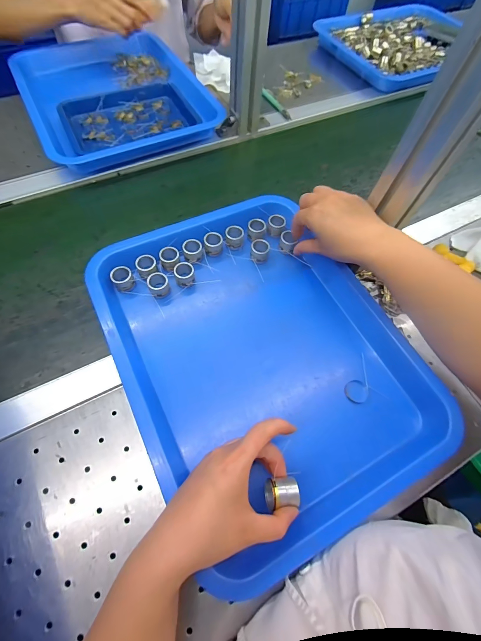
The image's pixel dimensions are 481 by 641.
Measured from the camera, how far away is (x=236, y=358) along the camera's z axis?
1.136ft

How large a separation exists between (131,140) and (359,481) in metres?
0.593

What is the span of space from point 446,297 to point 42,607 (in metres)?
0.451

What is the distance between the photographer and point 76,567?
25.9cm

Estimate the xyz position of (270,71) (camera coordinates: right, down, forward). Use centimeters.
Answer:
(6.4, -53.0, 62.2)

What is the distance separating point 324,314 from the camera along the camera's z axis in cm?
38.0

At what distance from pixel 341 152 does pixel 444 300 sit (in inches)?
15.24

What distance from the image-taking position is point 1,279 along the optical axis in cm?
38.3

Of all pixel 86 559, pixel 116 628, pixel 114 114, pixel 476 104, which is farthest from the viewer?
pixel 114 114

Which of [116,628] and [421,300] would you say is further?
[421,300]

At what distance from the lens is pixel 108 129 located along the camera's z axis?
50.1 centimetres

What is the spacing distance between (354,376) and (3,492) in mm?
377

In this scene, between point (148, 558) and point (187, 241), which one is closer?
point (148, 558)

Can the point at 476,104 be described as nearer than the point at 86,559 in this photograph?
Yes

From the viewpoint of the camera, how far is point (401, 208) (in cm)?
31.0

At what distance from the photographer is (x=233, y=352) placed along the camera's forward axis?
34.9cm

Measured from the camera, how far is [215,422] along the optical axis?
1.027 ft

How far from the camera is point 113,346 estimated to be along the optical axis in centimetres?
30.7

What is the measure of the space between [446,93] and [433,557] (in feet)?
1.143

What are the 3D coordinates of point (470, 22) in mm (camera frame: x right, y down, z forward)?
(158, -204, 200)

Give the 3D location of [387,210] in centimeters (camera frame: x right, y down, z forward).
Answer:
(16.1, -12.1, 32.0)

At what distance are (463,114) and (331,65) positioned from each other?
643mm

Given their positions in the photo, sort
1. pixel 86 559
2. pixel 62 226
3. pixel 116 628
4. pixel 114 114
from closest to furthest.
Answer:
pixel 116 628 < pixel 86 559 < pixel 62 226 < pixel 114 114
